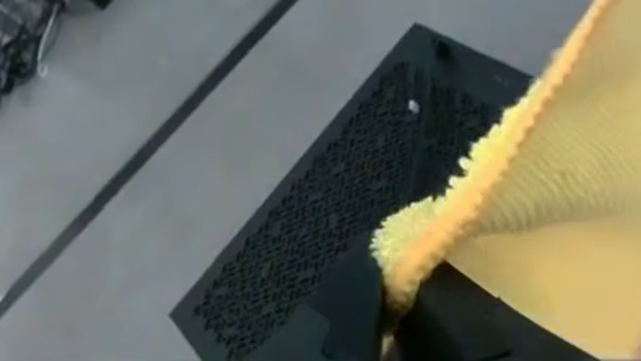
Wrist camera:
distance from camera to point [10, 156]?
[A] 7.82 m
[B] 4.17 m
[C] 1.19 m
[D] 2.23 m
[D] 2.23 m
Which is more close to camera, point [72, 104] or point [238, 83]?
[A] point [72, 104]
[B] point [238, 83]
[B] point [238, 83]
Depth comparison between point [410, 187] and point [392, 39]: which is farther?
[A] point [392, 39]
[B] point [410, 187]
[A] point [392, 39]
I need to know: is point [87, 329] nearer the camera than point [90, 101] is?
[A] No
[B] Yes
[B] Yes
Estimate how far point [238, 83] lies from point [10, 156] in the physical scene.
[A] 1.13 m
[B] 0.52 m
[A] 1.13 m
